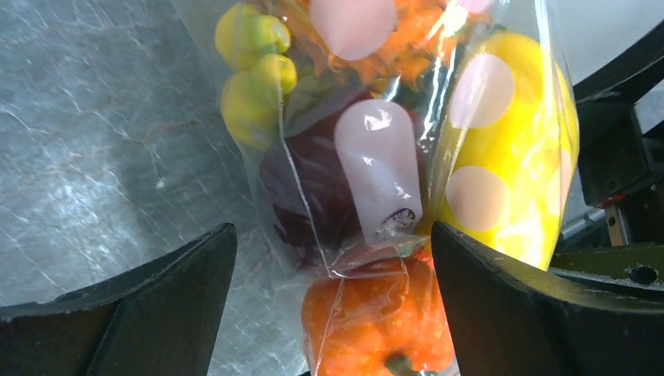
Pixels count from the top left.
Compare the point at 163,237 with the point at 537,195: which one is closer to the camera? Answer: the point at 537,195
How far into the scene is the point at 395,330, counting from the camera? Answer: about 143 mm
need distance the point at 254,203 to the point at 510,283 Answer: about 165 mm
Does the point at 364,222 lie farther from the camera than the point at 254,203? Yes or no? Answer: no
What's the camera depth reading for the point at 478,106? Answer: about 131 mm
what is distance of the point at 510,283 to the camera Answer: about 83 mm
